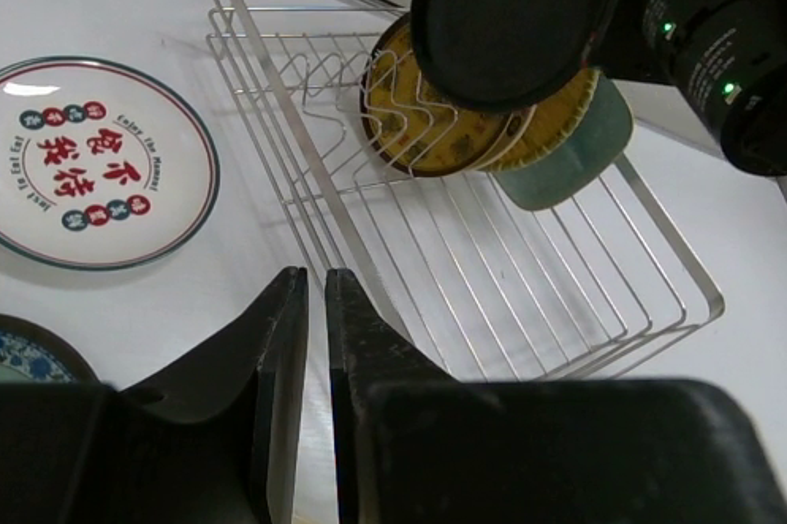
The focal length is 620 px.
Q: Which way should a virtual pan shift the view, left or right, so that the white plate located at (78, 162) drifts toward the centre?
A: Left.
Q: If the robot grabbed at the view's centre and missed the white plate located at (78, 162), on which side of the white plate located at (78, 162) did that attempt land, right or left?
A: Right.
